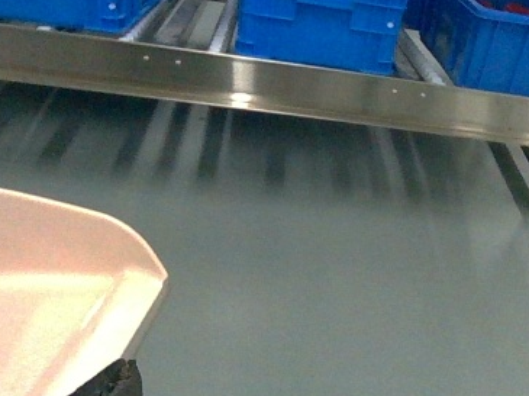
Input: Align with the tray at 70,270: left or right?
a) right
b) left
Output: b
Input: the depth at the tray at 70,270?
a) 119.3 centimetres
b) 247.2 centimetres
c) 27.8 centimetres
d) 57.5 centimetres
Output: c
